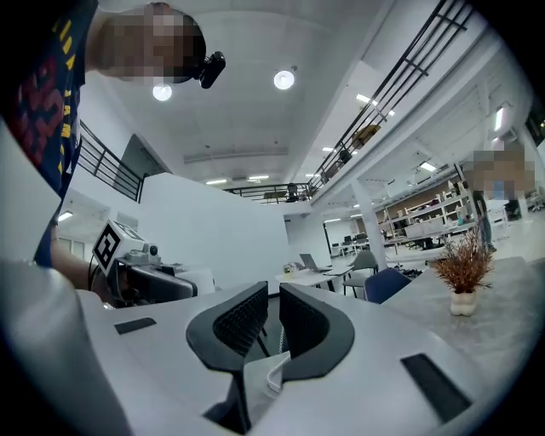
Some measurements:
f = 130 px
Which is farther out, pixel x=170, y=216 or pixel x=228, y=166?
Answer: Pixel x=228, y=166.
Which is farther out, pixel x=321, y=276 or pixel x=247, y=185?
Answer: Pixel x=247, y=185.
Which is farther out, pixel x=209, y=157 or pixel x=229, y=274?
Answer: Pixel x=209, y=157.
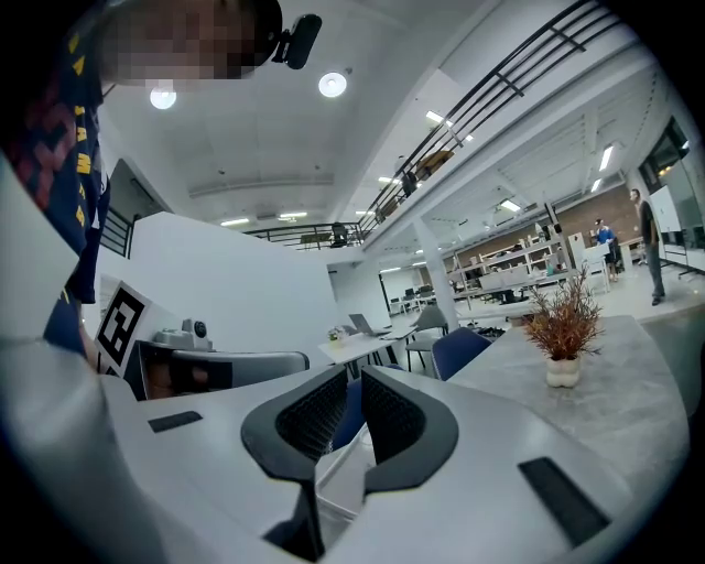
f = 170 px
Which is farther out, pixel x=335, y=162 or pixel x=224, y=264?
Answer: Pixel x=335, y=162.
Which is farther out, pixel x=246, y=143 or pixel x=455, y=285?
Answer: Pixel x=455, y=285.
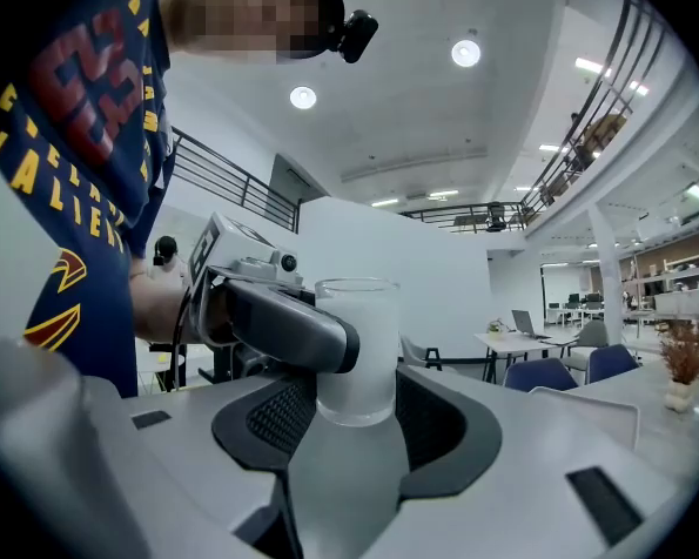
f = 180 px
Which is farther out, pixel x=410, y=254 or pixel x=318, y=162?
Answer: Pixel x=318, y=162.
Which is farther out, pixel x=462, y=315 or pixel x=383, y=236?
Answer: Pixel x=383, y=236.
